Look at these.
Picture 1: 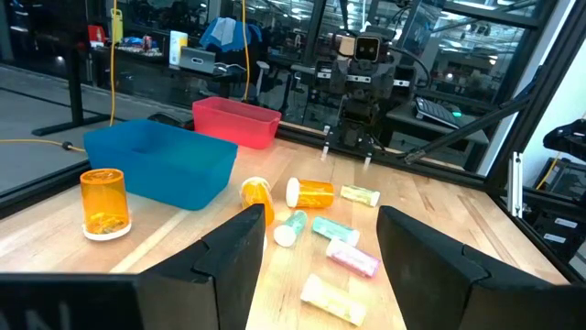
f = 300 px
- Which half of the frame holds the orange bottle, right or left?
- Left.
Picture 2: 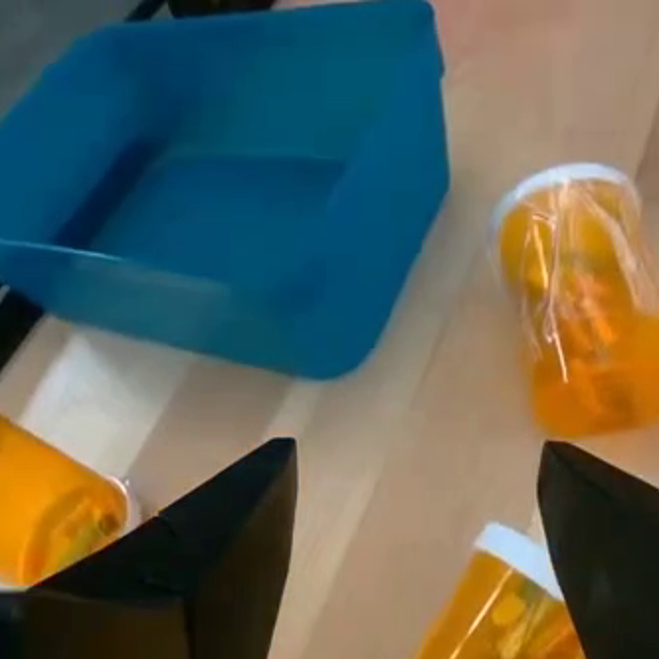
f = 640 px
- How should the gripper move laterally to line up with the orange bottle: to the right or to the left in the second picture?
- Right.
